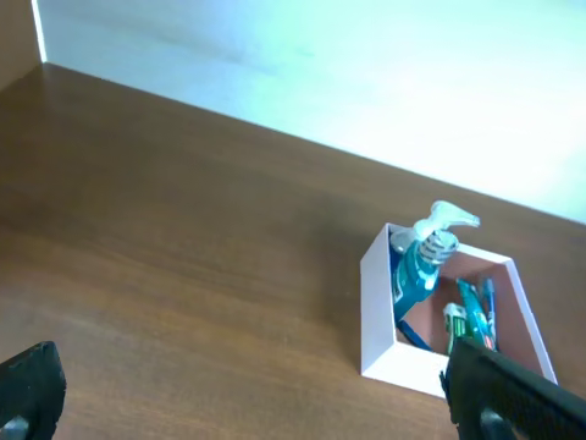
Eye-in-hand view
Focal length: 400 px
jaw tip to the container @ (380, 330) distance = 16.6 in.
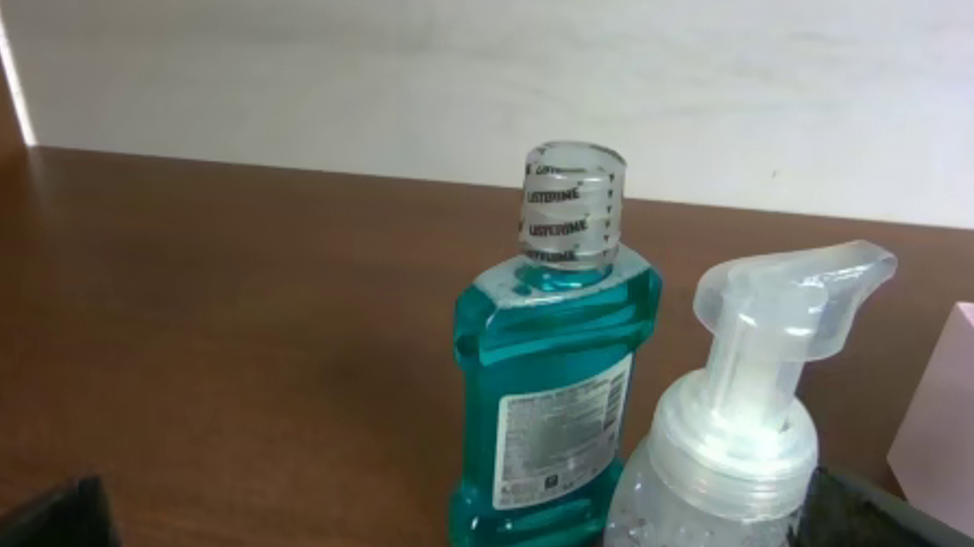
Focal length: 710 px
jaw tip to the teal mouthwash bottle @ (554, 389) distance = 5.9 in.
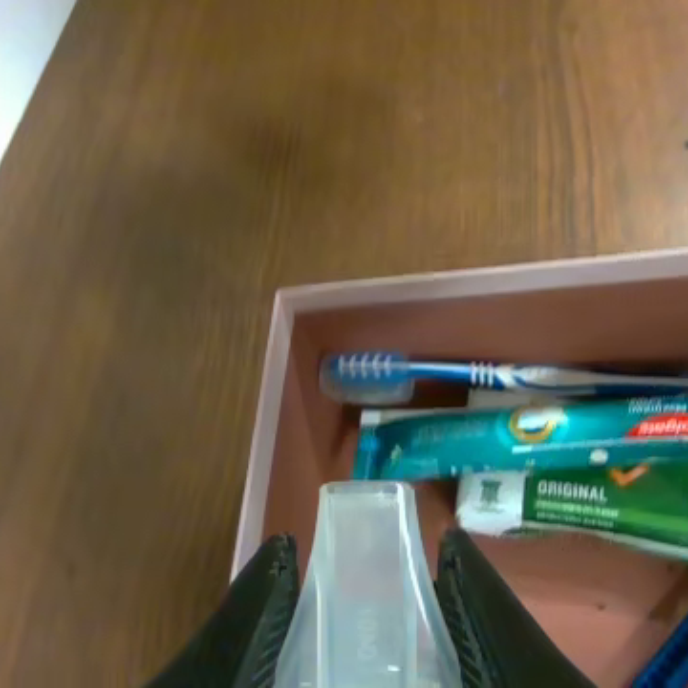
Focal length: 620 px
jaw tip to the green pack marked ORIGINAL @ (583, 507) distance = 5.7 in.
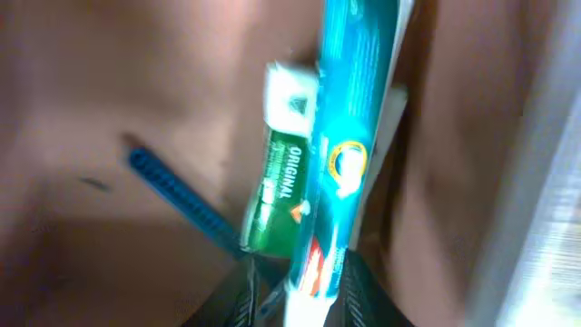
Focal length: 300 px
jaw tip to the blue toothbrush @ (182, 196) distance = 3.4 in.
